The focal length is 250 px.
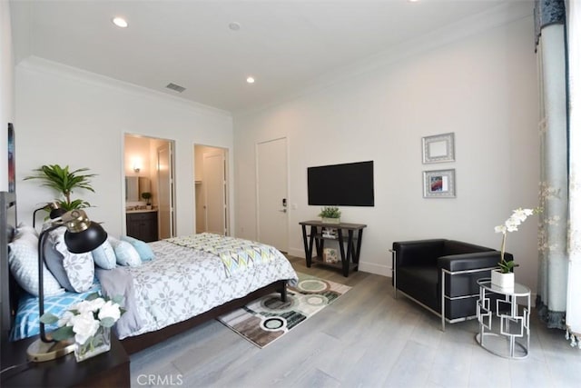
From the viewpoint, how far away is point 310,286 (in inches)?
129

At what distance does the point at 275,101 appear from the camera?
500 cm

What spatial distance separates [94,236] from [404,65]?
386 centimetres

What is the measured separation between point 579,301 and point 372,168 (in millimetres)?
2405

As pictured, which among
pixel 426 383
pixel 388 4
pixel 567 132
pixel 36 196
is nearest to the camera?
pixel 426 383

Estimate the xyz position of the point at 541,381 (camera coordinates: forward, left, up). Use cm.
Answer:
(163, -163, -122)

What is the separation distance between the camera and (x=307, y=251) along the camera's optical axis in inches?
165

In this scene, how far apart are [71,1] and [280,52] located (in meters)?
2.23

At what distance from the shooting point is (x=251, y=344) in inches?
81.4

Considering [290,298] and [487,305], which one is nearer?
[487,305]

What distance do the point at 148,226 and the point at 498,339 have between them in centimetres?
591

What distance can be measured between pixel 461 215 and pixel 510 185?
1.85 ft

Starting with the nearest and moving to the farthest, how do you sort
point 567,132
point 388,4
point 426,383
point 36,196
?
1. point 426,383
2. point 567,132
3. point 388,4
4. point 36,196

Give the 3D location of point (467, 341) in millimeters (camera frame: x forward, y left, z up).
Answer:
(2082, -1466, -1221)

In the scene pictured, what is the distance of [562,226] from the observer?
78.5 inches

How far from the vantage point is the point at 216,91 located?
15.1 feet

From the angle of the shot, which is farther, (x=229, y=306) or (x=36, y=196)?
(x=36, y=196)

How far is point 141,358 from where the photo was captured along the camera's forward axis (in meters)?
1.93

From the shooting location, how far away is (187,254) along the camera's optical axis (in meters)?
2.49

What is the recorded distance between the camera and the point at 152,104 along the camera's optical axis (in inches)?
181

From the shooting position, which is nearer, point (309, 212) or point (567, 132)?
point (567, 132)

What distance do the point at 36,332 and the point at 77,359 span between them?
0.53 metres

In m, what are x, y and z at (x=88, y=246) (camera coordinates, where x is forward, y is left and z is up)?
(1.09, 0.88, -0.23)
